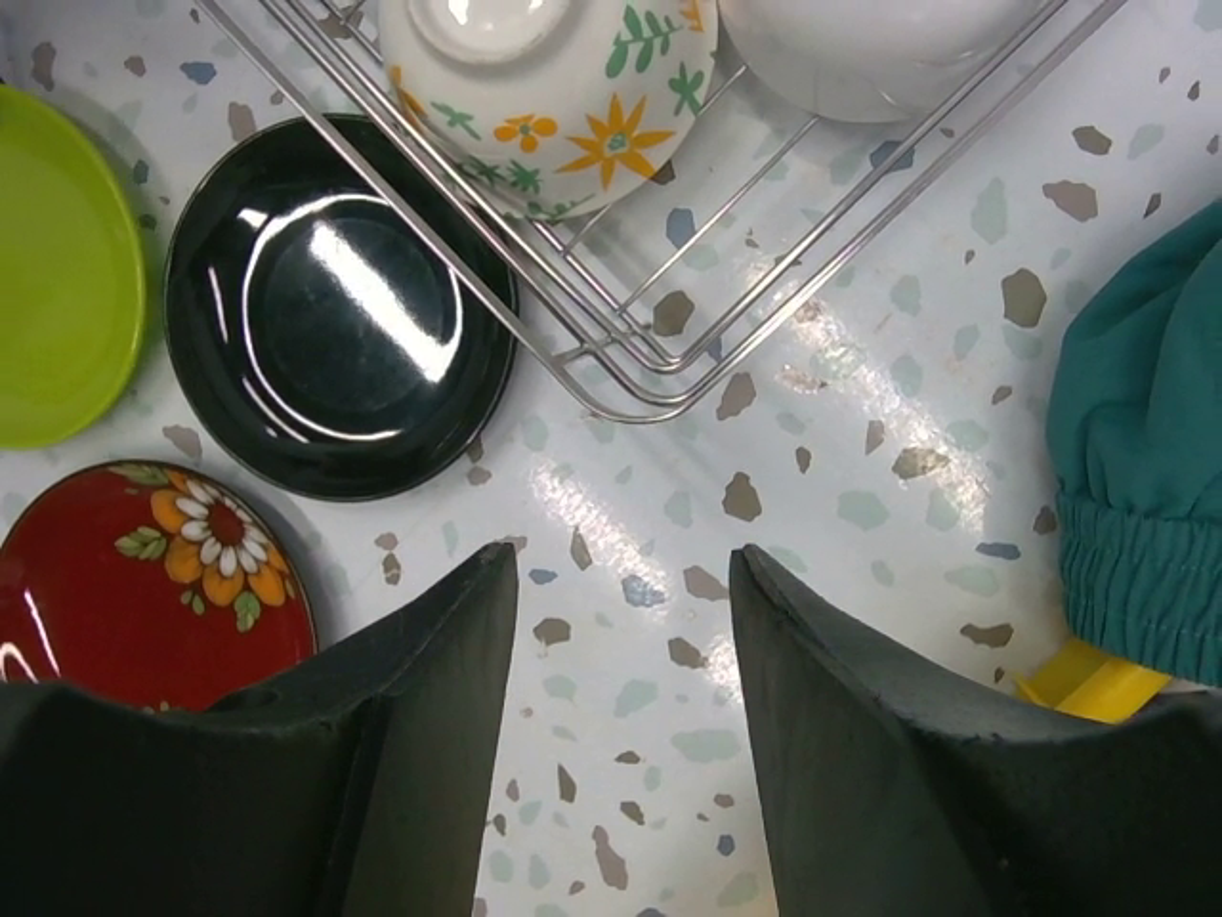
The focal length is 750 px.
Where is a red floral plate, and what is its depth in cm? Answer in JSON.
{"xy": [149, 593], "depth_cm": 33.6}
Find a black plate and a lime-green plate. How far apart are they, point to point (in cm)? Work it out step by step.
Black plate: pixel (337, 358), depth ≈ 31.2 cm
Lime-green plate: pixel (69, 239), depth ≈ 32.3 cm
Offset across the image ≈ 13.3 cm
Depth offset = 32.3 - 31.2 = 1.1 cm
Total distance = sqrt(offset across the image^2 + depth offset^2) = sqrt(13.3^2 + 1.1^2) = 13.3 cm
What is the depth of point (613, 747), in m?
0.323
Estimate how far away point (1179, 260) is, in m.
0.239
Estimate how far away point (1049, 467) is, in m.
0.283
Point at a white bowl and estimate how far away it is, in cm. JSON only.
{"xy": [558, 100], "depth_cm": 22.2}
